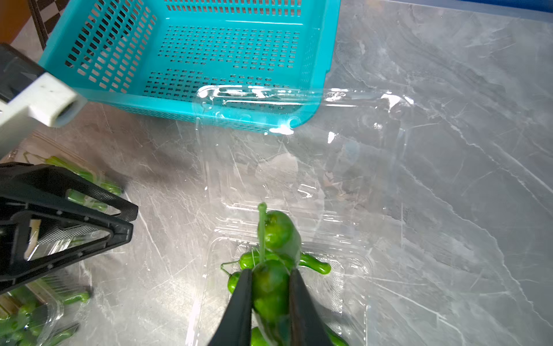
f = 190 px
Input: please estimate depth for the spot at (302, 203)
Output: approximately 26.3 cm
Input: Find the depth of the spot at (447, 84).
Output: approximately 27.7 cm
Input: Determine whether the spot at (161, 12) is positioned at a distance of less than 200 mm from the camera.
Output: no
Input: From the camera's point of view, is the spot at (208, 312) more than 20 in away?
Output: no
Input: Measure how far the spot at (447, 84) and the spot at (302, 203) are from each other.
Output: approximately 26.3 cm
